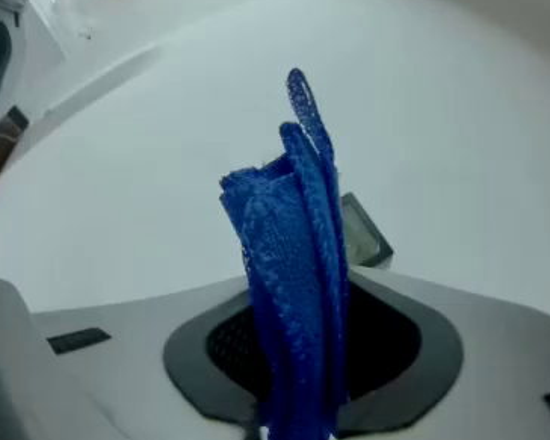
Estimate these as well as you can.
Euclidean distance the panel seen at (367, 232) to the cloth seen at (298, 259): 18.1 centimeters
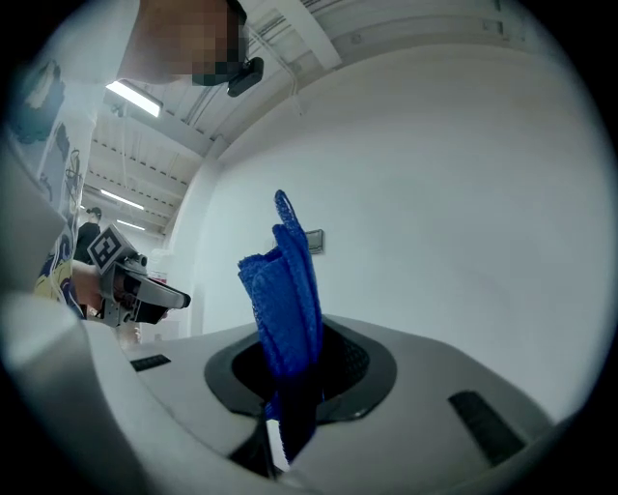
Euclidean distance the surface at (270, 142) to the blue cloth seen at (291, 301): 140.9 centimeters
